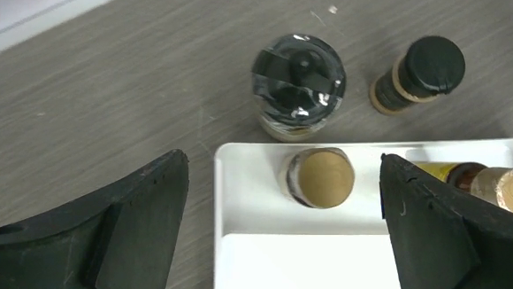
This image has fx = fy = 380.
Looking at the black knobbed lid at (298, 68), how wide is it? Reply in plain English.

The span of the black knobbed lid at (298, 68) from edge to edge is 59 millimeters.

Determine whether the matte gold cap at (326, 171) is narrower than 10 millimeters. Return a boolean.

False

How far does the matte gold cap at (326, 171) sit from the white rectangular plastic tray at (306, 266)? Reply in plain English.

The vector from the white rectangular plastic tray at (306, 266) to the matte gold cap at (326, 171) has a length of 169 millimeters.

